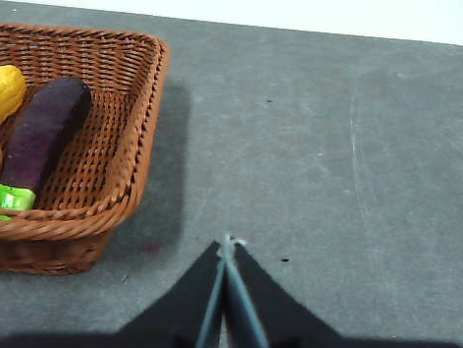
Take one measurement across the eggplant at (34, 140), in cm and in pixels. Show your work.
Actual size ≈ 3.5 cm
Endpoints: (14, 128), (59, 155)
Size in pixels = √((59 - 14)² + (155 - 128)²) = 52 px
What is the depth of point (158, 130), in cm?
41.1
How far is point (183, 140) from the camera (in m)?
0.402
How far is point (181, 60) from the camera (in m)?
0.559
